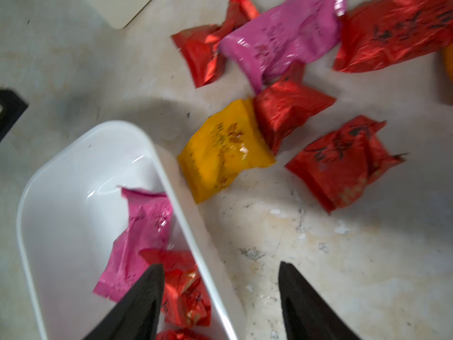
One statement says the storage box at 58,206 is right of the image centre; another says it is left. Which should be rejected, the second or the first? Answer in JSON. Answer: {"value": "the first"}
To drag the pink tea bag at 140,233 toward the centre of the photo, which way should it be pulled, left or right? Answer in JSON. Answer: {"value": "right"}
